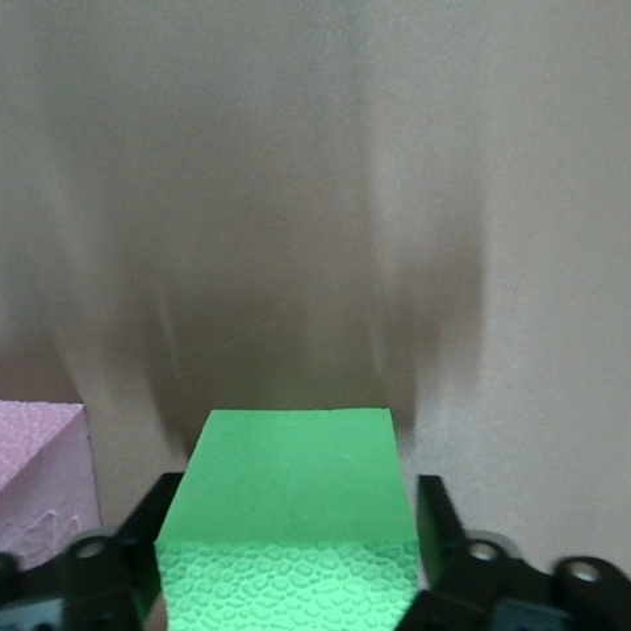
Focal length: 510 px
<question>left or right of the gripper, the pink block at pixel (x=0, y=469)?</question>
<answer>My answer: left.</answer>
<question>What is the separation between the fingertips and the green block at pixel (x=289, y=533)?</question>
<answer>Distance is 0.051 meters.</answer>
